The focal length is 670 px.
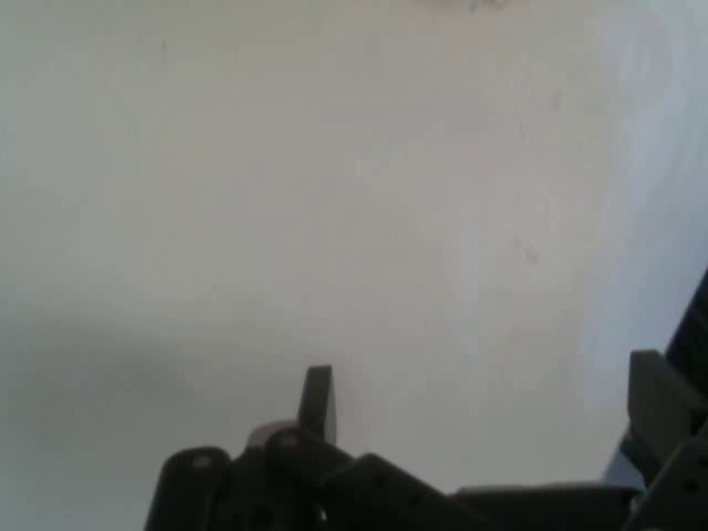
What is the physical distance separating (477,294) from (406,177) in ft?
0.272

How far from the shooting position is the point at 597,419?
41.5 centimetres

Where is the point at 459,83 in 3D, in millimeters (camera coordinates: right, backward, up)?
(62, -400, 108)

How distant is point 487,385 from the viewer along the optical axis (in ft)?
1.336

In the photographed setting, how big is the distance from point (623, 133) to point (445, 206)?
0.388ft

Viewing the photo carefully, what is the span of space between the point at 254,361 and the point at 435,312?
0.364 ft

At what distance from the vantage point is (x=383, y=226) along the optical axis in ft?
1.306

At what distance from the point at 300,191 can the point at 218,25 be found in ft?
0.344

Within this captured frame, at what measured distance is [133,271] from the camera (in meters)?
0.385

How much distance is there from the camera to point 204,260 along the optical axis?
0.389m

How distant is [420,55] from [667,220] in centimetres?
18.2

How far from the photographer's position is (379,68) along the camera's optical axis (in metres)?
0.396

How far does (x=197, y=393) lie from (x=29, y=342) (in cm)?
9.7

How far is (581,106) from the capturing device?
16.06 inches

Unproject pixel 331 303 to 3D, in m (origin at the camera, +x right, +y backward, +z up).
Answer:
(-0.014, -0.396, -0.023)

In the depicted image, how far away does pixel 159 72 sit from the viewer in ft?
1.258

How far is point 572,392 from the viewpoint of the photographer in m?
0.413

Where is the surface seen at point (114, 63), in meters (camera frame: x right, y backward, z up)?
(-0.135, -0.381, 0.114)
